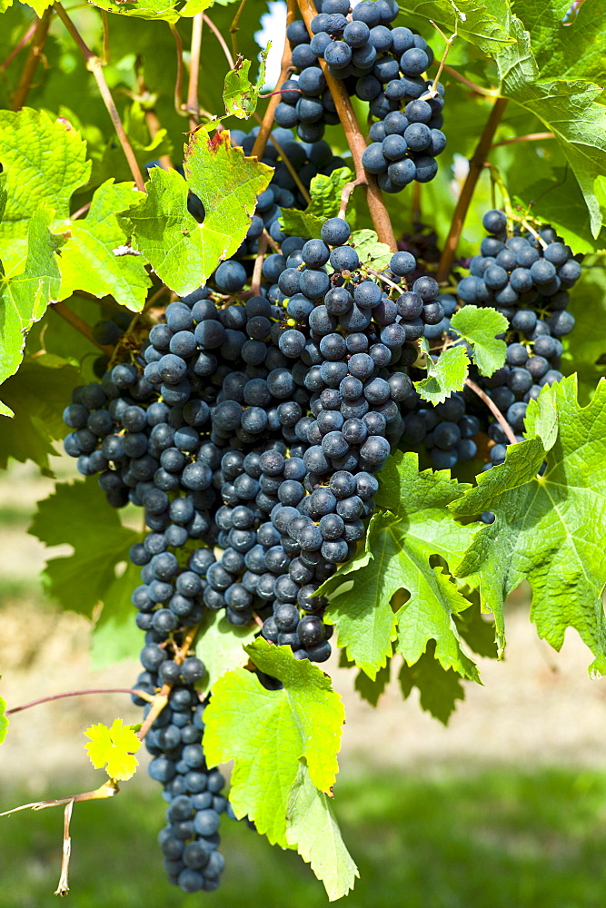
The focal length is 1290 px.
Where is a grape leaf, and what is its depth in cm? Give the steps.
Location: (403, 571)
Edges: (372, 678), (416, 457)
Apparent span = sqrt((416 - 372)^2 + (678 - 457)^2) = 225 px
Actual span ≈ 9.7 cm
Depth = focal length * actual span / apparent span = 1290 * 9.7 / 225 = 55.6 cm
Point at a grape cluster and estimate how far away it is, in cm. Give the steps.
Location: (527, 338)
Edges: (451, 466), (546, 226)
Apparent span = sqrt((546 - 451)^2 + (466 - 226)^2) = 258 px
Actual span ≈ 12.0 cm
Depth = focal length * actual span / apparent span = 1290 * 12.0 / 258 = 60.0 cm
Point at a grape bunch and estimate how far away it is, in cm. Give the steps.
Location: (249, 462)
Edges: (173, 882), (325, 146)
Apparent span = sqrt((325 - 173)^2 + (882 - 146)^2) = 752 px
Actual span ≈ 32.7 cm
Depth = focal length * actual span / apparent span = 1290 * 32.7 / 752 = 56.1 cm
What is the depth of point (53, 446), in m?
0.669
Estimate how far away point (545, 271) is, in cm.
58.9
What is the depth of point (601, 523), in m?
0.557
